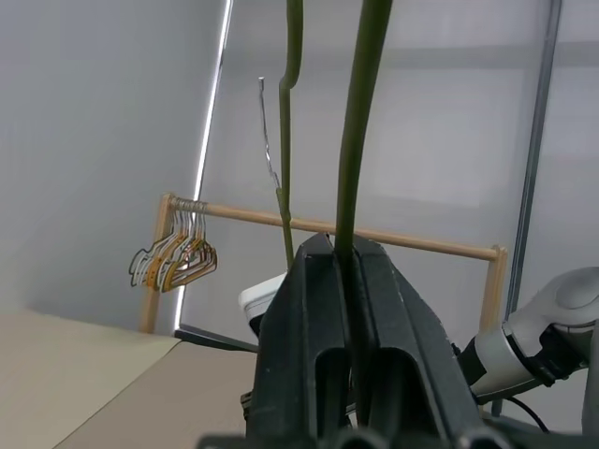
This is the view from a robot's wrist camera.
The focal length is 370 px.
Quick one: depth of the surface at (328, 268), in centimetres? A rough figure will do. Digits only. 7
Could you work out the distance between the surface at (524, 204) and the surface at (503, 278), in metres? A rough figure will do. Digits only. 0.56
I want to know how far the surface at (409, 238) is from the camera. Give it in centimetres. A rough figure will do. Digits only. 80
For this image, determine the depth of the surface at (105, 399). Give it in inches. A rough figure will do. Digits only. 21
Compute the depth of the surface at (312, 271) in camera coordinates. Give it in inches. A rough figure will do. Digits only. 3
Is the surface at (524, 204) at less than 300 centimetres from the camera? Yes
